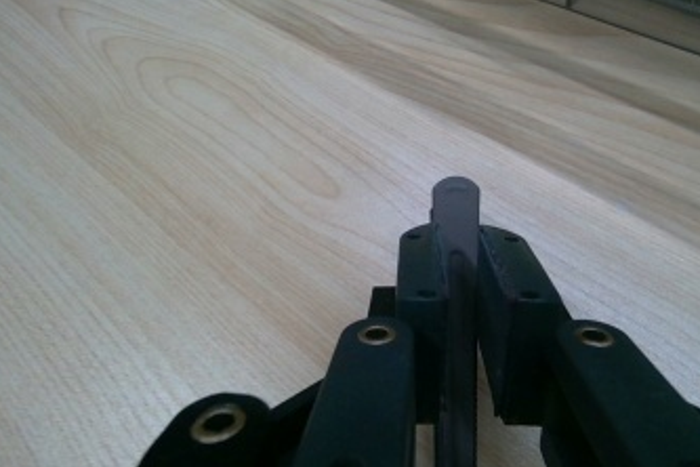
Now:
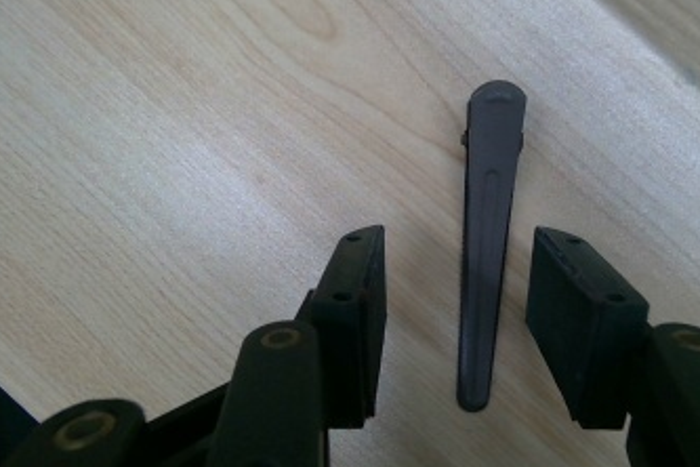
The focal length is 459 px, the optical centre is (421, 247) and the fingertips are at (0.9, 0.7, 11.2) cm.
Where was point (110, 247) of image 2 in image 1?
[98, 370]
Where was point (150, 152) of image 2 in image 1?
[166, 284]
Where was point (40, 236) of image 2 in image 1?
[31, 364]
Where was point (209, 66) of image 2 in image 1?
[234, 220]
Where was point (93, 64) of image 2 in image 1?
[139, 223]
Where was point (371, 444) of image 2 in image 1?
out of view
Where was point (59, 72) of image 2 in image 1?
[108, 230]
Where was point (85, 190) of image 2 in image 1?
[93, 319]
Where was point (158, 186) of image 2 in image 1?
[165, 311]
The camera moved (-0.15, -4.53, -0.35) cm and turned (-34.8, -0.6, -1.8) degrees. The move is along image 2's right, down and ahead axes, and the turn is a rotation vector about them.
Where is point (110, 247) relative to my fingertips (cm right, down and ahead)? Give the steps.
Match in image 1: (98, 370)
Lens distortion: small
Corrected for the turn = (98, 370) rotated by (34.8, 0.6, 1.8) degrees = (95, 71)
Disparity in y = 71 - 247 = -176 px
Pixels from centre = 71 - 247 = -176 px
Depth = (focal length · move down - pixels from centre · move ahead) / disparity = (459 · (-4.53) - (-176) · (-0.35)) / (-176) = (-2079.27 - 61.6) / (-176) = -2140.87 / (-176) = 12.2 cm
Right of the camera = (x - centre x) · depth / focal length = (110 - 421) · 12.2 / 459 = -8.3 cm
Down from the camera = (y - centre y) · depth / focal length = (247 - 247) · 12.2 / 459 = 0.0 cm
From the fingertips = (right, down, depth) - fingertips = (-8.3, 0.0, 12.2) - (0.9, 0.7, 11.2) = (-9.2, -0.7, 1.0) cm
If I closed now, would that point be between the fingertips? no
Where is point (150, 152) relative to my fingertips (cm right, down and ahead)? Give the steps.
Match in image 1: (166, 284)
Lens distortion: small
Corrected for the turn = (166, 284) rotated by (34.8, 0.6, 1.8) degrees = (136, -29)
Disparity in y = -29 - 152 = -181 px
Pixels from centre = -29 - 247 = -276 px
Depth = (focal length · move down - pixels from centre · move ahead) / disparity = (459 · (-4.53) - (-276) · (-0.35)) / (-181) = (-2079.27 - 96.6) / (-181) = -2175.87 / (-181) = 12.0 cm
Right of the camera = (x - centre x) · depth / focal length = (150 - 421) · 12.0 / 459 = -7.1 cm
Down from the camera = (y - centre y) · depth / focal length = (152 - 247) · 12.0 / 459 = -2.5 cm
From the fingertips = (right, down, depth) - fingertips = (-7.1, -2.5, 12.0) - (0.9, 0.7, 11.2) = (-8.0, -3.2, 0.8) cm
If I closed now, would that point be between the fingertips? no
